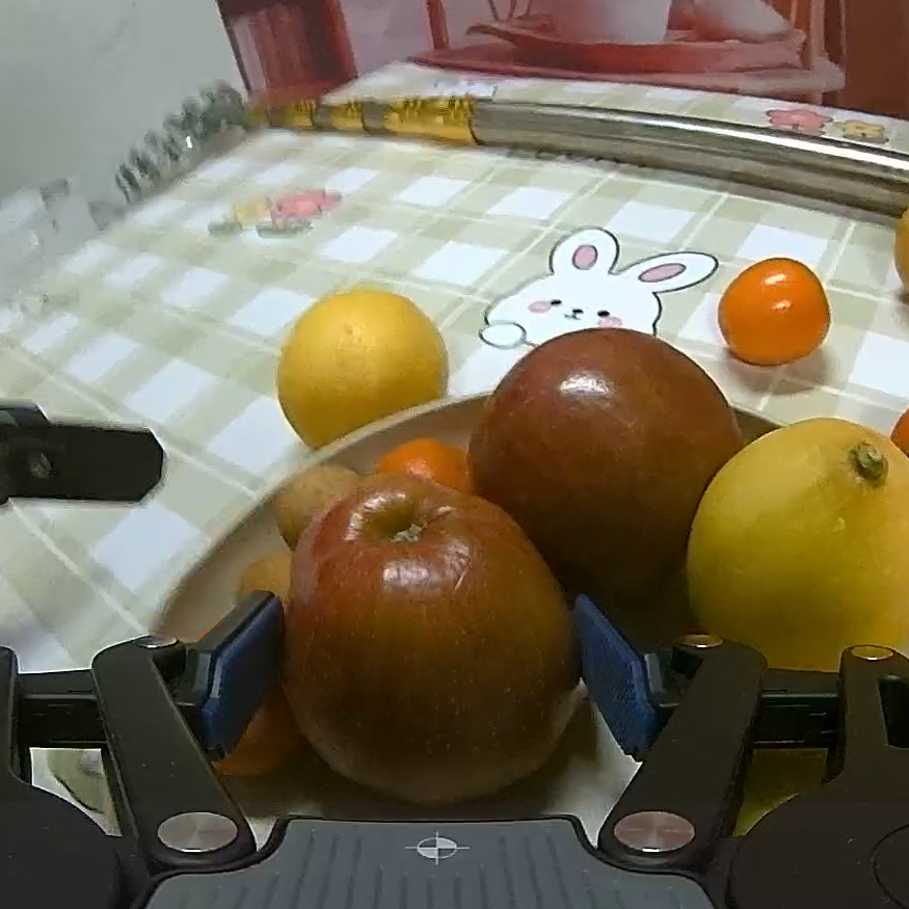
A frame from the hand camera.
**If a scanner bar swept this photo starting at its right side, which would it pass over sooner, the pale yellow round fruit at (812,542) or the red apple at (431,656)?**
The pale yellow round fruit.

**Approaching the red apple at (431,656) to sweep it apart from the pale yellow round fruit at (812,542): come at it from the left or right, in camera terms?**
Right.

